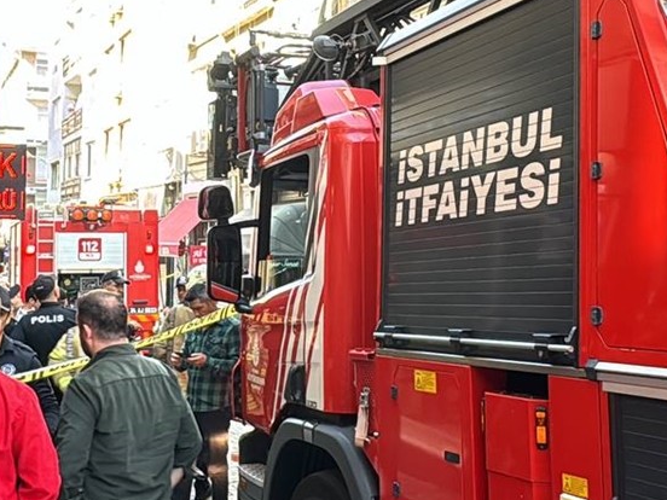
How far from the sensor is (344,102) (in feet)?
16.2

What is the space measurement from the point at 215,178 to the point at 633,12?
5508 mm

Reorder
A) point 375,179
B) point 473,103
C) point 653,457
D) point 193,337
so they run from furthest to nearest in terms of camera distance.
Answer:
point 193,337 → point 375,179 → point 473,103 → point 653,457

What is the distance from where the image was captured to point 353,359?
4.53 meters

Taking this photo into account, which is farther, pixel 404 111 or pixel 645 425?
pixel 404 111

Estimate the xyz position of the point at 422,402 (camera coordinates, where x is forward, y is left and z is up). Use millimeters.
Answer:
(3782, -354, -617)

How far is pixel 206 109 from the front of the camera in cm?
2519

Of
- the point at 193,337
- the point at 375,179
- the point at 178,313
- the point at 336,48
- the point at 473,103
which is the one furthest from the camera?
the point at 178,313

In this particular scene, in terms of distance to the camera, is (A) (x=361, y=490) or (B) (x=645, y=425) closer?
(B) (x=645, y=425)

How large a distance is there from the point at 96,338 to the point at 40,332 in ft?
13.2

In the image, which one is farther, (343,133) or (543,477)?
(343,133)

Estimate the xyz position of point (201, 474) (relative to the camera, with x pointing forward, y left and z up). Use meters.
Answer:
(8.07, 1.17, -1.97)

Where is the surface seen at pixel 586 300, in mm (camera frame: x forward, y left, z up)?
(3038, -812, -159)

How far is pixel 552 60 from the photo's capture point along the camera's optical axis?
3.27 meters

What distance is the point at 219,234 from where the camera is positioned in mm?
5682

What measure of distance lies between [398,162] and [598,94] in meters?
1.29

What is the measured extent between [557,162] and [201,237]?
823 inches

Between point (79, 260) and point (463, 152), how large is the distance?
1616cm

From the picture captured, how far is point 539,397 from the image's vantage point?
3.31 metres

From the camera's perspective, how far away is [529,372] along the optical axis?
3285mm

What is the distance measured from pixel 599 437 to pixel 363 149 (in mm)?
2181

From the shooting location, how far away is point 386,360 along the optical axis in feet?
13.5

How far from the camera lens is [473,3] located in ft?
12.0
